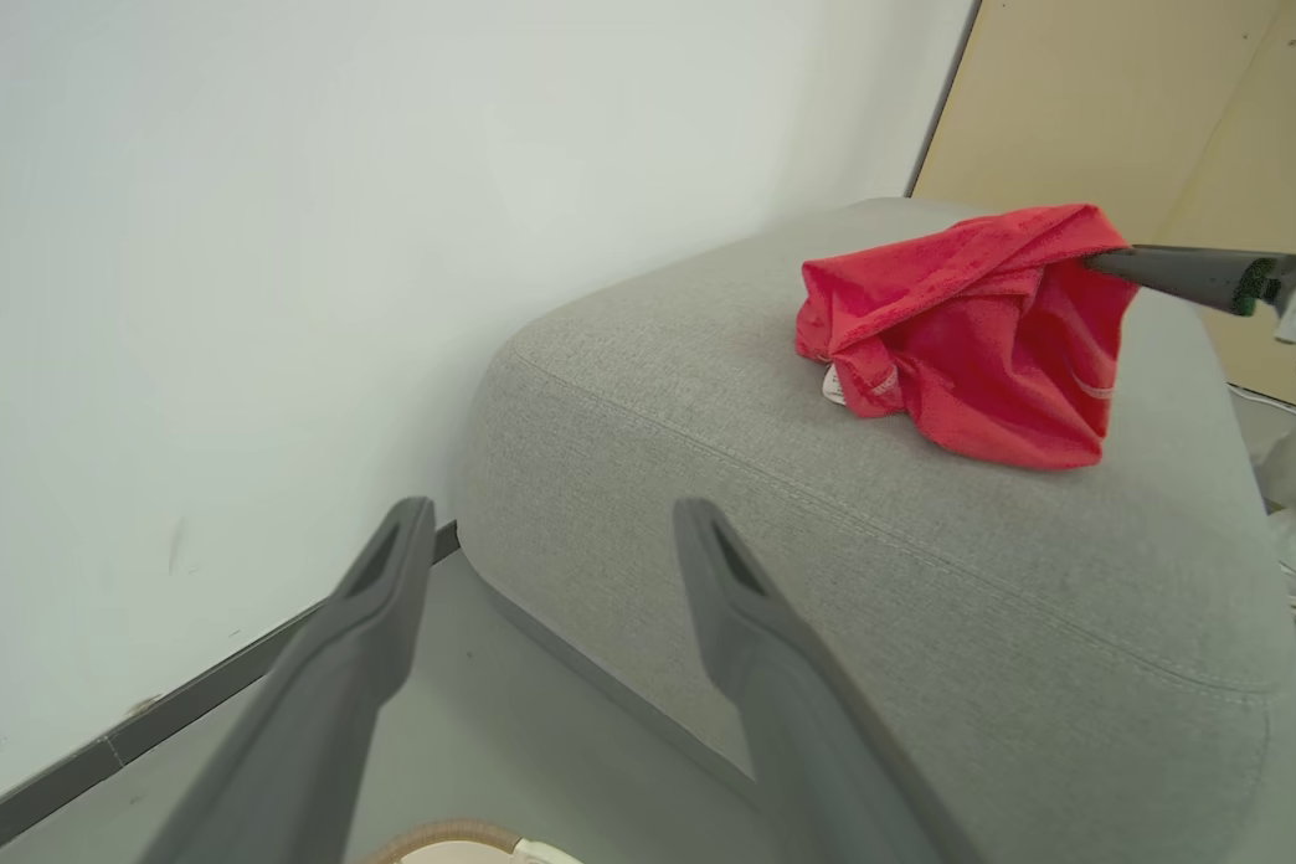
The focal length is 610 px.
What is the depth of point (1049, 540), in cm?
30.1
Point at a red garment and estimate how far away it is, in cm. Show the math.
Location: (960, 320)
Endpoints: (950, 449), (977, 218)
Apparent size = sqrt((977 - 950)^2 + (449 - 218)^2) = 233 px
Real size ≈ 12.4 cm
Distance = focal length * real size / apparent size = 610 * 12.4 / 233 = 32.5 cm
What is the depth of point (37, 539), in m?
0.368
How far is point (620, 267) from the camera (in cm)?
72.5
